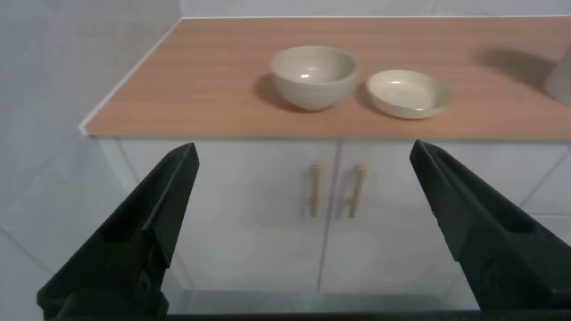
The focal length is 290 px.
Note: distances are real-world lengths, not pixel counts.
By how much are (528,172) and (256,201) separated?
51.9 cm

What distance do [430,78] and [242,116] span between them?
35.1 cm

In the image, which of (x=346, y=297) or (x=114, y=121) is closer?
(x=114, y=121)

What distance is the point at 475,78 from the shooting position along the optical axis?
0.583m

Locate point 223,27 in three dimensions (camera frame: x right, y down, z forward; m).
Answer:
(-0.174, -0.386, 0.816)

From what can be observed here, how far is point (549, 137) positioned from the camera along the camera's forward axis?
456 millimetres

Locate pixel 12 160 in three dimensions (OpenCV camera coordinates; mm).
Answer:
(-347, -5, 365)

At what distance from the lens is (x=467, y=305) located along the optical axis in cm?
96.6

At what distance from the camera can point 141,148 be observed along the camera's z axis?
490 mm

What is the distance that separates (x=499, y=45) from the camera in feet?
2.396

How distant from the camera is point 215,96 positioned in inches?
20.40

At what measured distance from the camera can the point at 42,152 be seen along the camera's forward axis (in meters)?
0.406

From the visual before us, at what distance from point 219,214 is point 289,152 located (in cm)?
23.4

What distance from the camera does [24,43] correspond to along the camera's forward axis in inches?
14.91

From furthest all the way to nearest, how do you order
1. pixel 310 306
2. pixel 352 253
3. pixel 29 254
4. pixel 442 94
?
1. pixel 310 306
2. pixel 352 253
3. pixel 442 94
4. pixel 29 254

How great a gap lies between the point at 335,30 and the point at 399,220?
533mm

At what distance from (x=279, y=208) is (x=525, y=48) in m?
0.725

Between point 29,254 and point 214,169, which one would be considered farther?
point 214,169

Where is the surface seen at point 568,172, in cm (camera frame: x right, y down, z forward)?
(52.8, 1.6, 53.5)

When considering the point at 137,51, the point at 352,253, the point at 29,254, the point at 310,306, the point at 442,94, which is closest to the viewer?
the point at 29,254

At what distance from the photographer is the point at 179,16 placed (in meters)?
0.832

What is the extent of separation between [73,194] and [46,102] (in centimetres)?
14.6

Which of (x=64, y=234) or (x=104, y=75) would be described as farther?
(x=104, y=75)
